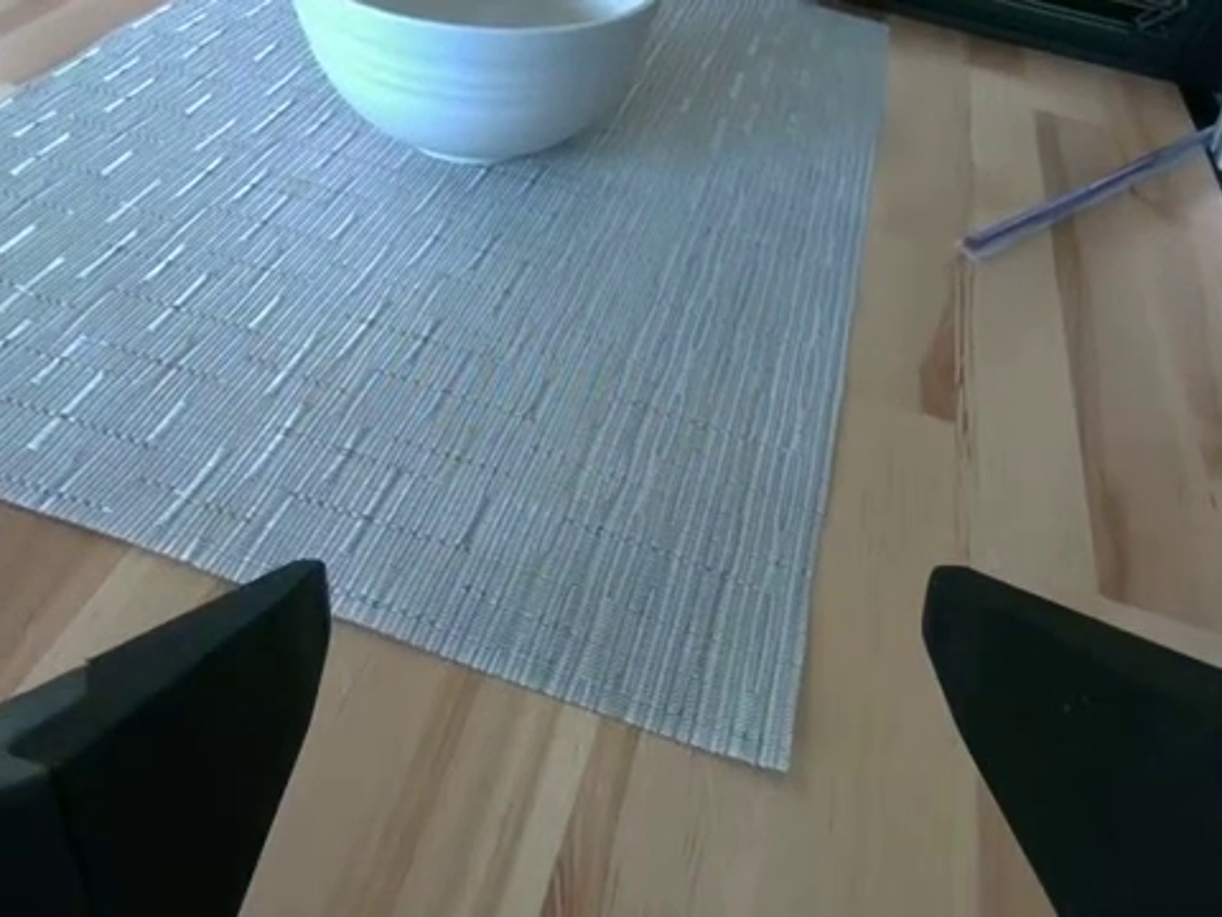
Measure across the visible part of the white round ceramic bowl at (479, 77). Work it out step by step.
True size ≈ 12.0 cm
Edge pixels: (332, 81), (630, 81)
Size in the image = 630 − 332 = 298 px
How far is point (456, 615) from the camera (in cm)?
22.5
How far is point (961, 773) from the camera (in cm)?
21.2
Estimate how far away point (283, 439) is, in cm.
25.8
